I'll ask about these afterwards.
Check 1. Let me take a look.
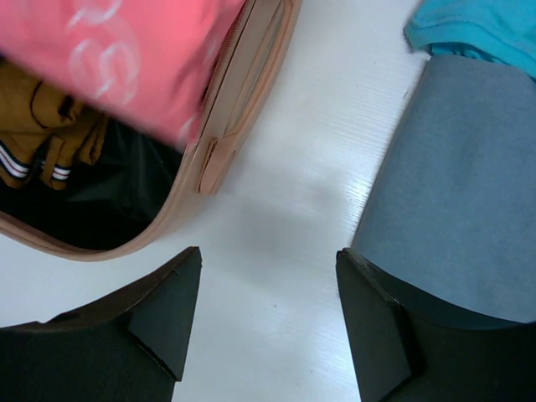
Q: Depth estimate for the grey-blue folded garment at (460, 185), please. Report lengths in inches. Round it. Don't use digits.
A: eleven inches
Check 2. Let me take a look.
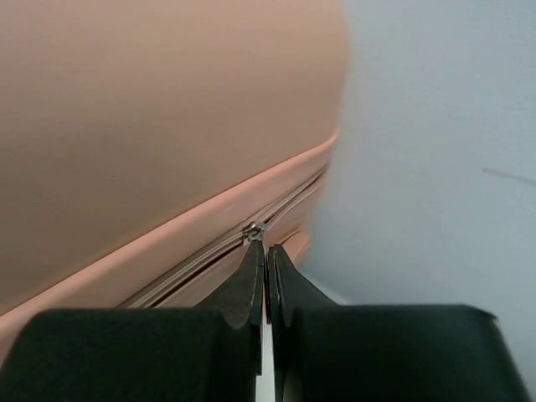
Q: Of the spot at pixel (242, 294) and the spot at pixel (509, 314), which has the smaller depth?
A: the spot at pixel (242, 294)
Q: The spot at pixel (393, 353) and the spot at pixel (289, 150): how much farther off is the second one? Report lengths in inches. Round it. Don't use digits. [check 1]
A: ten inches
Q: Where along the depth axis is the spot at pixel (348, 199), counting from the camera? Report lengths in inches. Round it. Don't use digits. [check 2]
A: twelve inches
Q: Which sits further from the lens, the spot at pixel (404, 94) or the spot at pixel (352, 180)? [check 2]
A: the spot at pixel (352, 180)
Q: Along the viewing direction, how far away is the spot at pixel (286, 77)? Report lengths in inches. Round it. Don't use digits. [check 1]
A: thirteen inches
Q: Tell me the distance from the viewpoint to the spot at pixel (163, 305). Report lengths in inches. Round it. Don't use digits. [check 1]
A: four inches
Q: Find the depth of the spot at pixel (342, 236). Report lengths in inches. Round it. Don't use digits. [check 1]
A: thirteen inches
